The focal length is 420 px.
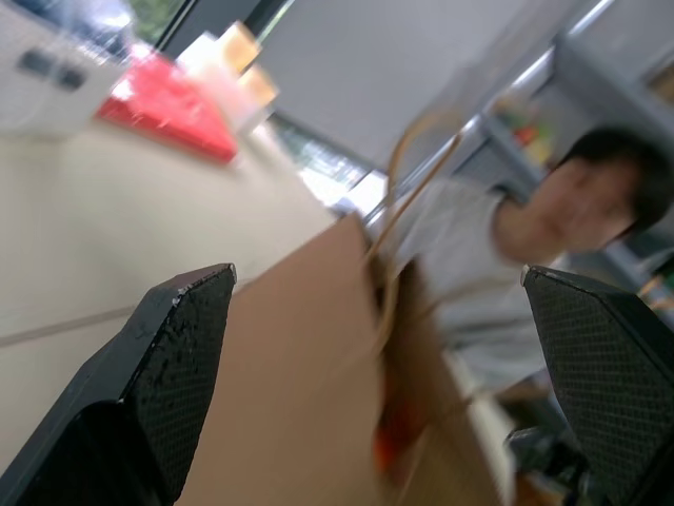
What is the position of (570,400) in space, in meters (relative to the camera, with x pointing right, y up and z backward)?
(0.047, -0.029, -0.082)

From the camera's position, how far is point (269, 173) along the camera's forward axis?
0.657m

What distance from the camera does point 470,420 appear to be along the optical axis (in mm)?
187

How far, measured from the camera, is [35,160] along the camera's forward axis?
29.7 centimetres

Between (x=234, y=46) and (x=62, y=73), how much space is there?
0.391 metres

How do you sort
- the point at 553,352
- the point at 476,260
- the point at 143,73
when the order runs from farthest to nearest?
the point at 476,260
the point at 143,73
the point at 553,352

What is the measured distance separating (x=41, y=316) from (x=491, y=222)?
0.797 metres

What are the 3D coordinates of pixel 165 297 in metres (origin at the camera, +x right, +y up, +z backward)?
(-0.029, -0.008, -0.072)

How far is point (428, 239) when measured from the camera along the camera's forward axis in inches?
35.72

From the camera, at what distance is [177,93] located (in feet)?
1.724

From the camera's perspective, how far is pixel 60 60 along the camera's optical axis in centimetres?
28.3

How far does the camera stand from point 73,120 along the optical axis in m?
0.327

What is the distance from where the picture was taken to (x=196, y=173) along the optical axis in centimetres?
46.9

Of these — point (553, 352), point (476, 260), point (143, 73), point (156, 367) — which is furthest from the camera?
point (476, 260)

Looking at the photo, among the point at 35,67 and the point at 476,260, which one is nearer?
the point at 35,67

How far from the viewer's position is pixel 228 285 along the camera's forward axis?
0.098m

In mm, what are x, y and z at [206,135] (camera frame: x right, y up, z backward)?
(-158, 145, -508)

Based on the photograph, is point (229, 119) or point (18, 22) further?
point (229, 119)

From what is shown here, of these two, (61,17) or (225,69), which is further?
(225,69)

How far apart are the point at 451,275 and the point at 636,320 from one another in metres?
0.831

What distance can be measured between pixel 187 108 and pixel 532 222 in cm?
63.9

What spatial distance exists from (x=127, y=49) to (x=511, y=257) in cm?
73.4
